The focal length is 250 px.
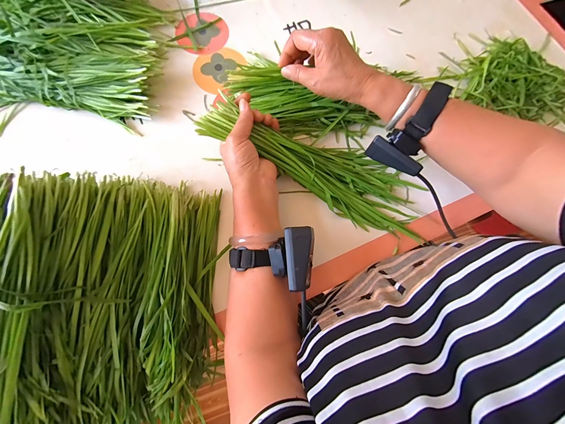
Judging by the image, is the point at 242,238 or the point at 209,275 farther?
the point at 209,275

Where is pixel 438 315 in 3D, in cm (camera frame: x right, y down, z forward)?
(13.1, 8.6, 21.0)

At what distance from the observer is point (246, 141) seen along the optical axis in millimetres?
318

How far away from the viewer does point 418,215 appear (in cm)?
37.0

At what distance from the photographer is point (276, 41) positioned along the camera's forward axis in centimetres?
45.0

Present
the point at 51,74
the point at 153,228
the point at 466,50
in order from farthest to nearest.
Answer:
the point at 466,50, the point at 51,74, the point at 153,228

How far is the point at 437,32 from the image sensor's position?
469mm

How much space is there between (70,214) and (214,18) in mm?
429

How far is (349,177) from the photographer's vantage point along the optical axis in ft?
1.198

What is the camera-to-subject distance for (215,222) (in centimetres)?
35.6

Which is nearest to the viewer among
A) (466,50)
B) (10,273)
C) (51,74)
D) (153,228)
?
(10,273)

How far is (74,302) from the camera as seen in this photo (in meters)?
0.257

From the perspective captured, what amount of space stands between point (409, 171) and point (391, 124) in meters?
0.064

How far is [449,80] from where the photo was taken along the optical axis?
438 millimetres

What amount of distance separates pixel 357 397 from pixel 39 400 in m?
0.298

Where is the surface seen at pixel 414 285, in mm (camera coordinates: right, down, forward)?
(134, 75, 254)

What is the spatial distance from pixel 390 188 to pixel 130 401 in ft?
1.385

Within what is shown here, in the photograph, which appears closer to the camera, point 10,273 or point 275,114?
point 10,273

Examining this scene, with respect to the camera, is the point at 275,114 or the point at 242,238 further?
the point at 275,114

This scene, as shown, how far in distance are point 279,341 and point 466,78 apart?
1.677 feet

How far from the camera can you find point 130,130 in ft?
1.296

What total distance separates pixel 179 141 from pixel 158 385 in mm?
326

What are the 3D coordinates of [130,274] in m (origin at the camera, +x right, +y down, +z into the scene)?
(-0.177, 0.073, 0.291)
